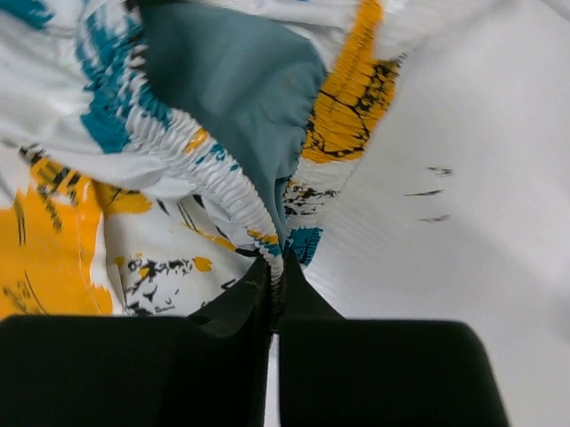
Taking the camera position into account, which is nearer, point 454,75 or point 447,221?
point 454,75

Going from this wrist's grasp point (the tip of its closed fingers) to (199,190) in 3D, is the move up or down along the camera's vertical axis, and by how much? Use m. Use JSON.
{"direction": "up", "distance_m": 0.026}

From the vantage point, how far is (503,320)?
0.18 metres

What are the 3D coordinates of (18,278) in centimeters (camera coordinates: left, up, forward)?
(10.8, -2.7, 13.6)

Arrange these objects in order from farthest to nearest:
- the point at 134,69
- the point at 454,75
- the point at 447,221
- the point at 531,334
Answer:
the point at 531,334
the point at 447,221
the point at 454,75
the point at 134,69

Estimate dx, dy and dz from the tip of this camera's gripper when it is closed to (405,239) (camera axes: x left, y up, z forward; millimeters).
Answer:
(-58, 6, 11)

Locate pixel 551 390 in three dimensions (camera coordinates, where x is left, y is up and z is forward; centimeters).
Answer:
(-15.7, -10.9, 21.0)

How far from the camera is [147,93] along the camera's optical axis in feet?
0.34

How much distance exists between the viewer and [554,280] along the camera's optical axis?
0.577 feet

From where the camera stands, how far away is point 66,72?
0.345 feet

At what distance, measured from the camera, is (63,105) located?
107mm

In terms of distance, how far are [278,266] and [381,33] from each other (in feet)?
0.29

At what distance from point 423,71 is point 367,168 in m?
0.04

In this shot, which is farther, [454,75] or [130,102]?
[454,75]

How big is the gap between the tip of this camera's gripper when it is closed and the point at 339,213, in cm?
3.2

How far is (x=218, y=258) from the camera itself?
0.14 meters

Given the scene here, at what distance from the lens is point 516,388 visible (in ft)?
0.68

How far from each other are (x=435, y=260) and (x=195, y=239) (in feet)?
0.36

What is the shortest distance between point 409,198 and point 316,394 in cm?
13.4

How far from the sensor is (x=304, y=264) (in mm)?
159

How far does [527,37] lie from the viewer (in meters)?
0.13

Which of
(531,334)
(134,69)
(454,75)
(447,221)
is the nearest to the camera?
(134,69)

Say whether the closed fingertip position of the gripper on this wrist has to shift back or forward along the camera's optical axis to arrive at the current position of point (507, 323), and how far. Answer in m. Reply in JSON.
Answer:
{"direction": "forward", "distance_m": 0.036}

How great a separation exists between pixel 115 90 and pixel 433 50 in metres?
0.11

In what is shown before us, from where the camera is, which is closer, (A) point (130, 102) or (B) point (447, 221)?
(A) point (130, 102)

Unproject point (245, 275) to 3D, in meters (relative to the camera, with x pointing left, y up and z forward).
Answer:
(0.015, -0.020, 0.111)

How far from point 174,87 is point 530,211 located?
16.1 centimetres
